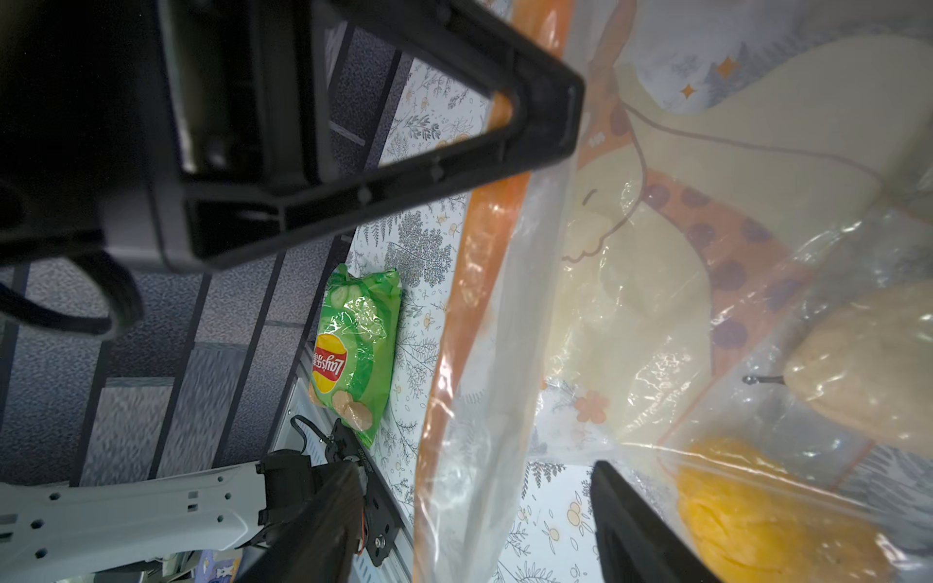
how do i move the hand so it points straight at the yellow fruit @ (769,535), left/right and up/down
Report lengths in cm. right 16 centimetres, down 10 centimetres
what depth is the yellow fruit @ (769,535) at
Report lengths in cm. approximately 18 centimetres
